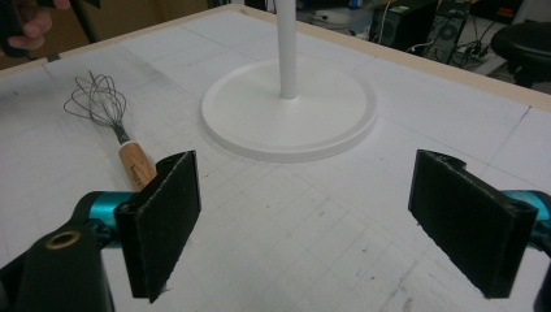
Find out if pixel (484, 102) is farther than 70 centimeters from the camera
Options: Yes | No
No
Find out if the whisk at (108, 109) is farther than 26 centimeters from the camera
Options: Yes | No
Yes
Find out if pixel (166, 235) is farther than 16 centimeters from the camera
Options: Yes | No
No
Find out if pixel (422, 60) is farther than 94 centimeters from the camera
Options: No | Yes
No
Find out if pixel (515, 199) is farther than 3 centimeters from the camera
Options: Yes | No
Yes
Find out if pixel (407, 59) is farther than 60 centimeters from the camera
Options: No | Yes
No
